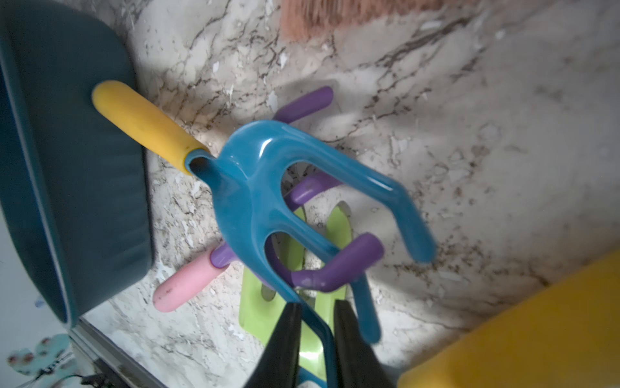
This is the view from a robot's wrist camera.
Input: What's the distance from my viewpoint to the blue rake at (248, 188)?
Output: ~0.095 meters
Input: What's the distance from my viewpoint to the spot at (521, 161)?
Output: ~0.073 meters
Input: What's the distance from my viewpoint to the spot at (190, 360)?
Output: ~0.235 meters
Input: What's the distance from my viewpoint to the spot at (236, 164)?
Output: ~0.093 meters
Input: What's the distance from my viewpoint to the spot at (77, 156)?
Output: ~0.146 meters
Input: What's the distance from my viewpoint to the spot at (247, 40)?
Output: ~0.116 meters
